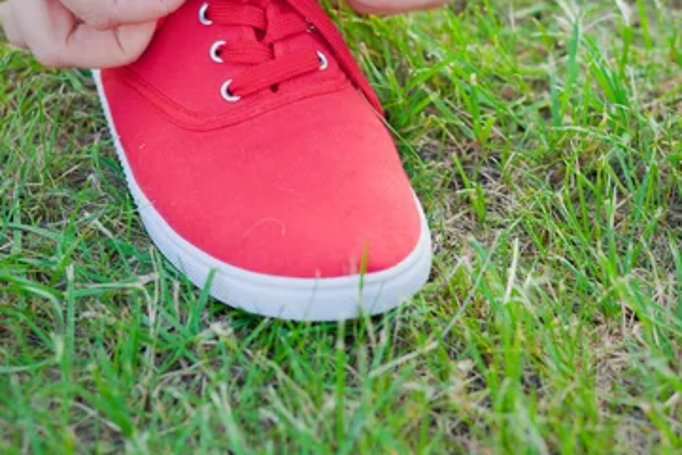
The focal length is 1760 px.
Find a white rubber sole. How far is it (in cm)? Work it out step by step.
Position in the image: (282, 287)
Edge pixels: (142, 219), (395, 306)
Span in pixels = √((395 − 142)² + (306 − 219)²) = 268 px
Physical span ≈ 9.7 cm
Depth = focal length × physical span ÷ span in pixels = 1760 × 9.7 ÷ 268 = 63.7 cm
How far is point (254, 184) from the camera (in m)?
0.659
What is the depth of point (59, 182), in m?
0.711
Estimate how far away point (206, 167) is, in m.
0.670
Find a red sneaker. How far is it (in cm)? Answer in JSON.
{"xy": [261, 138], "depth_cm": 66.9}
